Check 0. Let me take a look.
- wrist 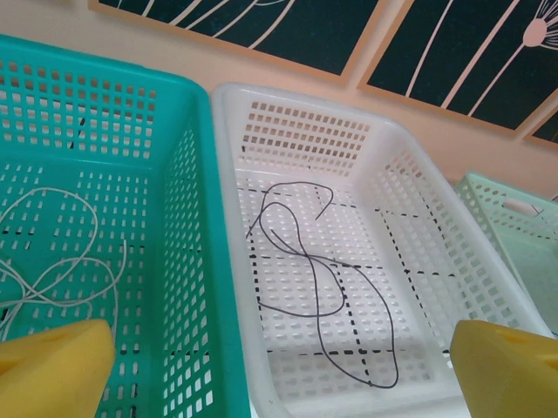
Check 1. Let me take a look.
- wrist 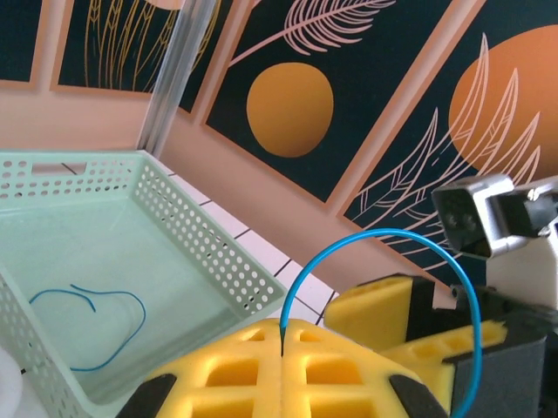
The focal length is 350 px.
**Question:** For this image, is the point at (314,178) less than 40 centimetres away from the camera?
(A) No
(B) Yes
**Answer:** A

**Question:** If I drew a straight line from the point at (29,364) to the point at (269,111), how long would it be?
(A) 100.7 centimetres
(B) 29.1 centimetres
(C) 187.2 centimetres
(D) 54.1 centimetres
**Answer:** D

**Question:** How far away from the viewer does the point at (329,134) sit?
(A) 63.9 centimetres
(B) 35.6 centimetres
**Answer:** A

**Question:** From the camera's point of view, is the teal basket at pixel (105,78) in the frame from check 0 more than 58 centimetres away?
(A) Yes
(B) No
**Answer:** B

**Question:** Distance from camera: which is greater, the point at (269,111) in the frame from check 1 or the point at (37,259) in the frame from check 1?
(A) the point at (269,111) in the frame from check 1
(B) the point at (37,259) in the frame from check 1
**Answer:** A

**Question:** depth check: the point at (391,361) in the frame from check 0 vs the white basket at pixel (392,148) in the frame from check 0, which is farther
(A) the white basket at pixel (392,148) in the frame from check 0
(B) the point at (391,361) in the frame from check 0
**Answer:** A

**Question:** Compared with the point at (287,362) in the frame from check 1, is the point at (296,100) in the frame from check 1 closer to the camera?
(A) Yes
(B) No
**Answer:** B

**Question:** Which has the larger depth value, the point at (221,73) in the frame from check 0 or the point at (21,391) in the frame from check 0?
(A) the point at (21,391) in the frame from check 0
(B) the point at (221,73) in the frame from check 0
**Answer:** B

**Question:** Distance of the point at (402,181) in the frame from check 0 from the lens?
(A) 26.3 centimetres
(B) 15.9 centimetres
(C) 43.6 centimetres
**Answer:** C

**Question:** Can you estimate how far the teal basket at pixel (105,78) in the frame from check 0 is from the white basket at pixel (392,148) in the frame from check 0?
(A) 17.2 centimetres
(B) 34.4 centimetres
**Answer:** B

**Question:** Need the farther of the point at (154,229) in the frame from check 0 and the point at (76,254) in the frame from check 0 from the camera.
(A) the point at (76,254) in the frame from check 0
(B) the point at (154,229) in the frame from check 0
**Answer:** B

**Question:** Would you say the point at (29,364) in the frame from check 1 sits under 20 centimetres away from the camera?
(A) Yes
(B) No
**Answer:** B

